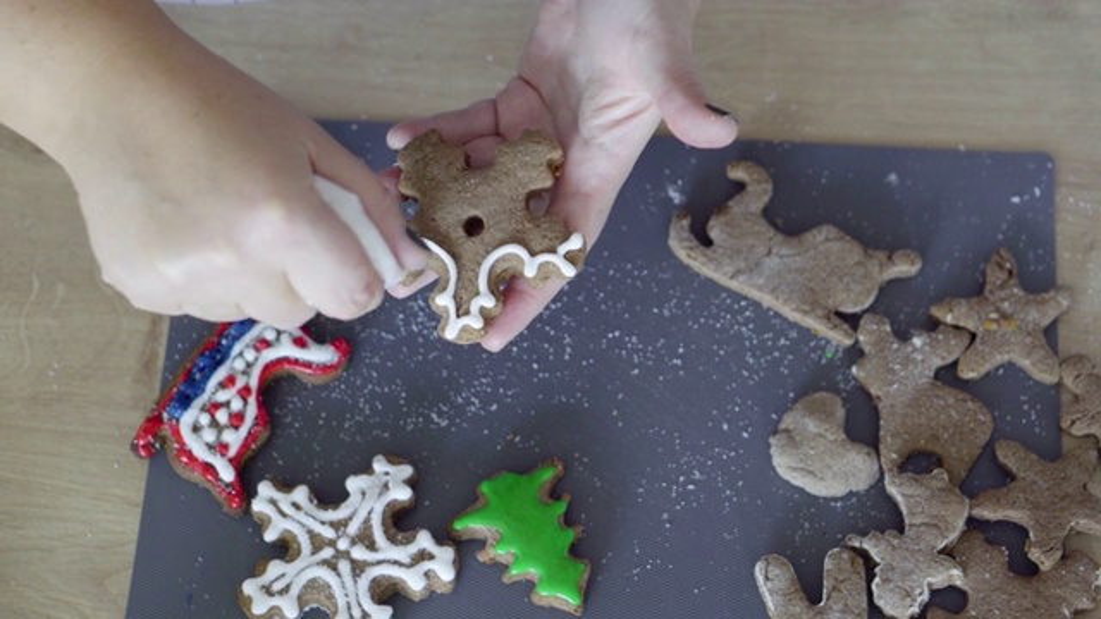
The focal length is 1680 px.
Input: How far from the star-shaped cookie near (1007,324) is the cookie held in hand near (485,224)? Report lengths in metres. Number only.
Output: 0.246
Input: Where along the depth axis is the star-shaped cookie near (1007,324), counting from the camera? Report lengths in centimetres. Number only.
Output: 76.0
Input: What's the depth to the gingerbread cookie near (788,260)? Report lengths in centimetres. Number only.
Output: 77.0
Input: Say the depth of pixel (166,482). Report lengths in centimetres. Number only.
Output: 75.9
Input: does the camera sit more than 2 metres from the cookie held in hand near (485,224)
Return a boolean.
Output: false
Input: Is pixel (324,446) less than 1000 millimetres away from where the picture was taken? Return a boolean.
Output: true
